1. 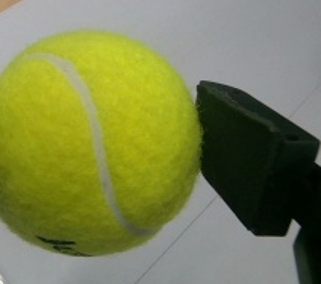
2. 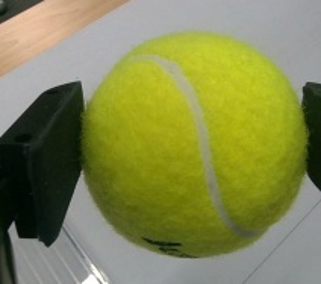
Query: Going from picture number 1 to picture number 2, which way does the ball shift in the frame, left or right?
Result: right
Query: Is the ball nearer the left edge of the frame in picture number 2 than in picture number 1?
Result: no
